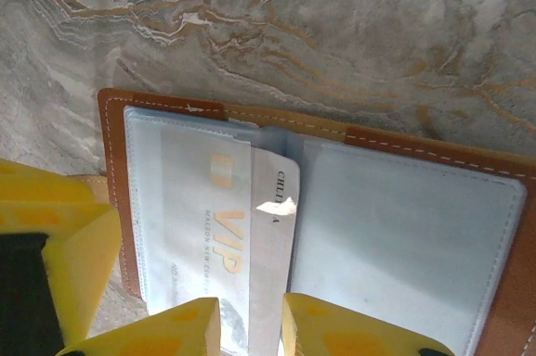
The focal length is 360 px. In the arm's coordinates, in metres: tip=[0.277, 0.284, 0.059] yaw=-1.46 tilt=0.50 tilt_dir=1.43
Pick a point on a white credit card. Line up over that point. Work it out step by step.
White credit card: pixel (276, 172)
Where the gripper would land: (295, 255)
Gap right in the image ≈ -0.006 m
Gap up in the image ≈ 0.028 m
Image right, in the arm's axes = (cos(yaw), sin(yaw)) = (cos(-1.46), sin(-1.46)) = (0.111, -0.994)
Image up, in the arm's axes = (-sin(yaw), cos(yaw)) = (0.994, 0.111)
Move = gap right * image right + gap up * image up = -0.006 * (0.111, -0.994) + 0.028 * (0.994, 0.111) = (0.027, 0.009) m
Target = tip + move = (0.277, 0.284) + (0.027, 0.009) = (0.304, 0.293) m
Length of the move = sqrt(0.027^2 + 0.009^2) = 0.028 m
Already lined up (within 0.02 m)? 0.028 >= 0.02, so no
